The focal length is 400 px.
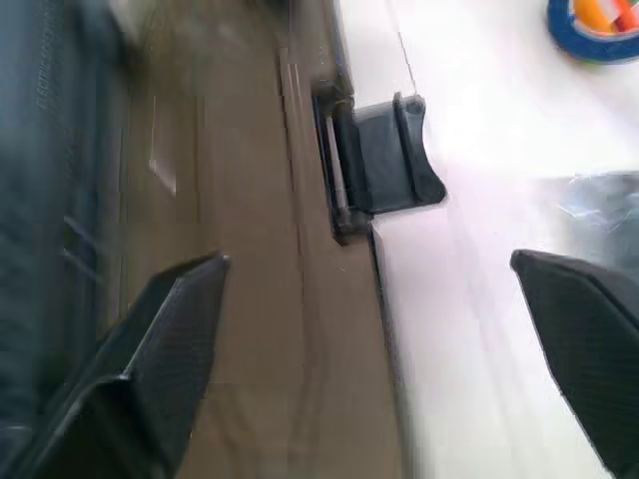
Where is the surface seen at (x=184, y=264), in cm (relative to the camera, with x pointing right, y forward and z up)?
(-2.7, 8.2, -0.5)

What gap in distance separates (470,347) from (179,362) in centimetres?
18.3

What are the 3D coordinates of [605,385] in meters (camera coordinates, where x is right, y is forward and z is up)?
(0.050, 0.067, -0.025)

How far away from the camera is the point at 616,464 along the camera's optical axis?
0.07 metres

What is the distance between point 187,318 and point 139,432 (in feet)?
0.07

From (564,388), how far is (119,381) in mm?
83

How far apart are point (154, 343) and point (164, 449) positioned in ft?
0.06

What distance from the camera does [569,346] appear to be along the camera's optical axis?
7.7cm

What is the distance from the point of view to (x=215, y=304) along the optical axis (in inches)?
3.63

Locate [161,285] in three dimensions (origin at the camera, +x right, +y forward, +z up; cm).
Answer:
(-2.9, 7.5, -0.9)

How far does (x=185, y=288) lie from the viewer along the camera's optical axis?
7.6 centimetres

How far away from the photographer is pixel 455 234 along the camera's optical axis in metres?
0.24

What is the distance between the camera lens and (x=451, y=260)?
22.8cm

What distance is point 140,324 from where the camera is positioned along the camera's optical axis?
0.07 m

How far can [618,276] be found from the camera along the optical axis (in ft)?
0.24

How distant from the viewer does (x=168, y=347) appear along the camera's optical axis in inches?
2.63

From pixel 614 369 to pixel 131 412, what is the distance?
0.259ft
